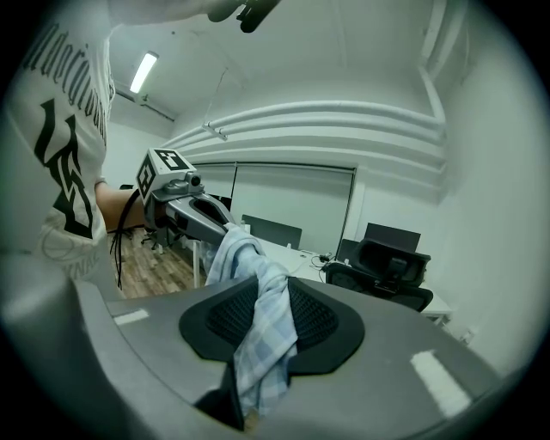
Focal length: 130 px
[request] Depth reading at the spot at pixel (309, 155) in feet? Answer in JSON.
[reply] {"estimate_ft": 4.4}
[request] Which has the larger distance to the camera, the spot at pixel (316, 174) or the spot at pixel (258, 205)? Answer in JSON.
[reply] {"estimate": "spot at pixel (258, 205)"}
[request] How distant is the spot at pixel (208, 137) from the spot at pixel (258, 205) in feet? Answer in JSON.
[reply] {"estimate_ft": 4.0}
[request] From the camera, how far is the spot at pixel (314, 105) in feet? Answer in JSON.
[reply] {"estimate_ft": 2.5}
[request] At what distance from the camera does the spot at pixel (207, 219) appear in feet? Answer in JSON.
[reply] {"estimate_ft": 0.5}
